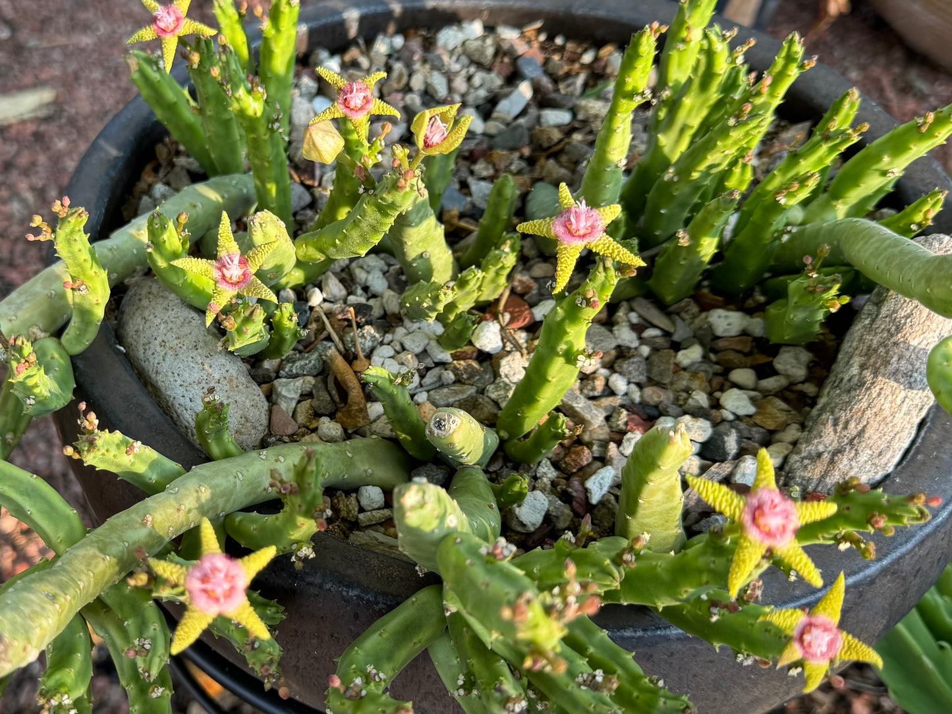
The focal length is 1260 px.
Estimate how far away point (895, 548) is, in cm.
34.5
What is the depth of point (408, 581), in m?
0.337
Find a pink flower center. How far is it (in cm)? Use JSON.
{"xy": [216, 585], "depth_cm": 28.2}
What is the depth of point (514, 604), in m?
0.267
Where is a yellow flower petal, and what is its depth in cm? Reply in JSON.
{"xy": [744, 562], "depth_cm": 28.3}
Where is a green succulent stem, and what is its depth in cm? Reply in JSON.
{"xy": [654, 489], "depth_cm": 33.0}
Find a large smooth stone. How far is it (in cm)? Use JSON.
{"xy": [186, 361], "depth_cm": 39.4}
